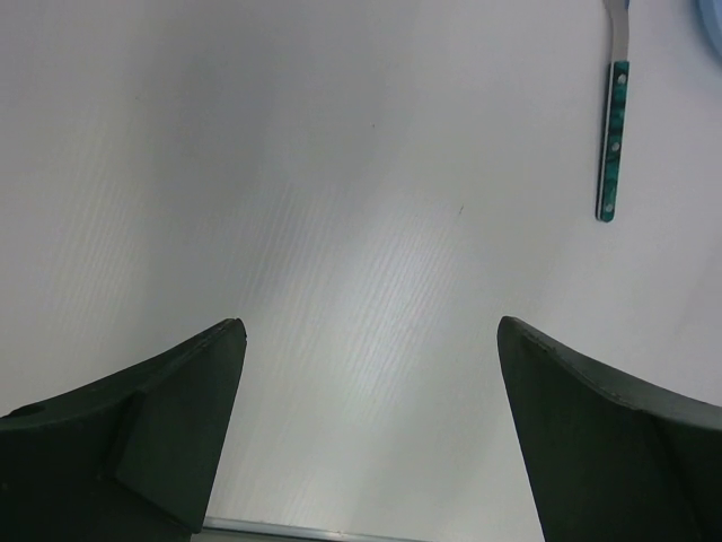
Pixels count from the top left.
How far is pixel x=150, y=461 from me, looking through this camera? -> 8.8 centimeters
what is distance of pixel x=78, y=414 to the camera -> 7.0 centimeters
What's the camera-distance offset of pixel x=524, y=320 beyond pixel x=225, y=20? -> 10.1 centimeters
I'd like the distance from the camera to pixel x=260, y=227. -> 27.8 centimeters
As seen in the photo, which lies farther from the camera: pixel x=442, y=514 or pixel x=203, y=420? -> pixel x=442, y=514
What's the length of the vector from pixel x=78, y=414 to pixel x=203, y=420? -> 4.7 centimeters
